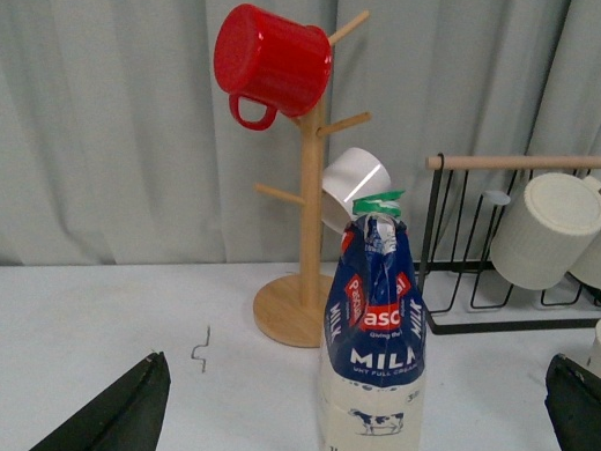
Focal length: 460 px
(1) Which way should I slide the picture under the crop box to centre the cup, right or left?
A. left B. right
Solution: A
(2) Which side of the wooden mug tree is the cup on, left or right?
A. right B. left
Solution: A
(3) Flicking between left and right images of a stereo camera here, which would appear to jump more: the wooden mug tree or the red mug?
A. the wooden mug tree B. the red mug
Solution: B
(4) If the red mug and the wooden mug tree swapped places, would the red mug end up closer to the camera than it is now?
A. no B. yes
Solution: A
